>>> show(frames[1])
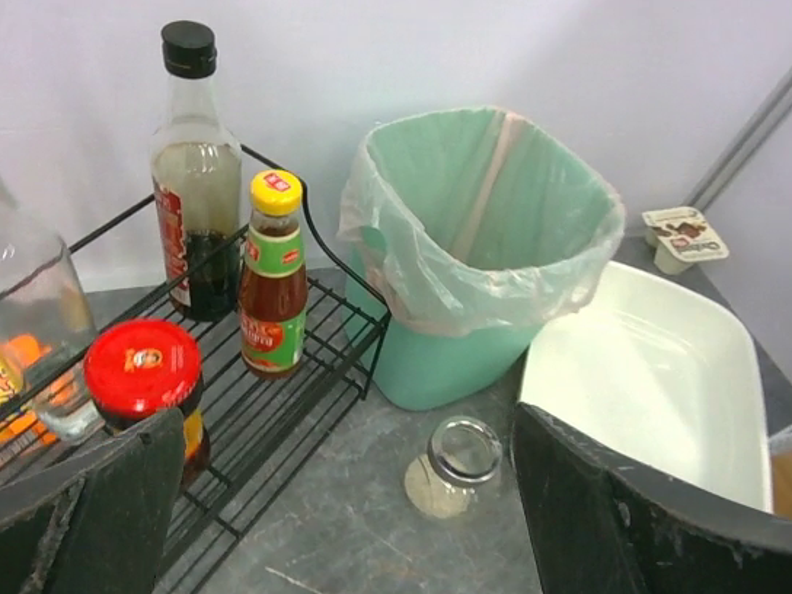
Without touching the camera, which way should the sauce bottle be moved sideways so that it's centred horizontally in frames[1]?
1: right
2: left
1
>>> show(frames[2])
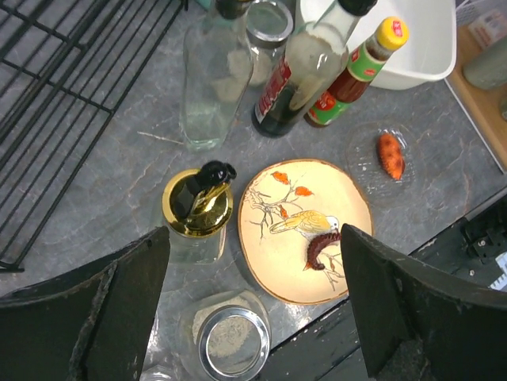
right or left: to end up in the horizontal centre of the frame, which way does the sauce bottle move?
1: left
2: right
1
